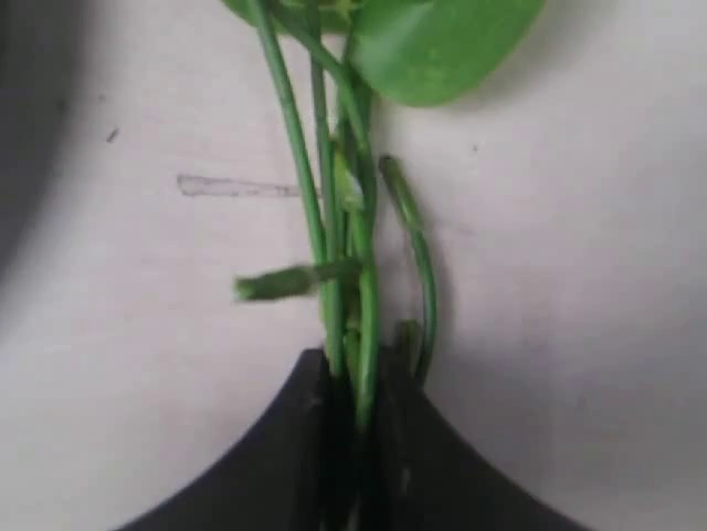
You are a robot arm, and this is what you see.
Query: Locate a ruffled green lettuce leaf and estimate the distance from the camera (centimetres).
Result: There isn't a ruffled green lettuce leaf in this view.
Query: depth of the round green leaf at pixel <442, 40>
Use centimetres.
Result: That's 10 cm.
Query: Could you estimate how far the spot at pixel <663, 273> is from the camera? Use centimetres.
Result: Estimated at 12 cm.
